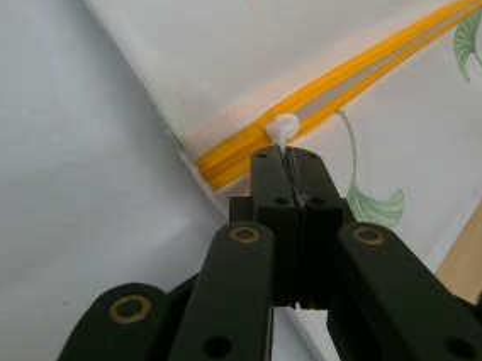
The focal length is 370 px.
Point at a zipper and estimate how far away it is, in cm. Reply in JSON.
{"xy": [223, 165], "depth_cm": 12.7}
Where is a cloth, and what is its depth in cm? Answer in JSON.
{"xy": [252, 46], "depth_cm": 15.8}
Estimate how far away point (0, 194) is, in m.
0.110
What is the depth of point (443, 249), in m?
0.208
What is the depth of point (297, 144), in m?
0.163
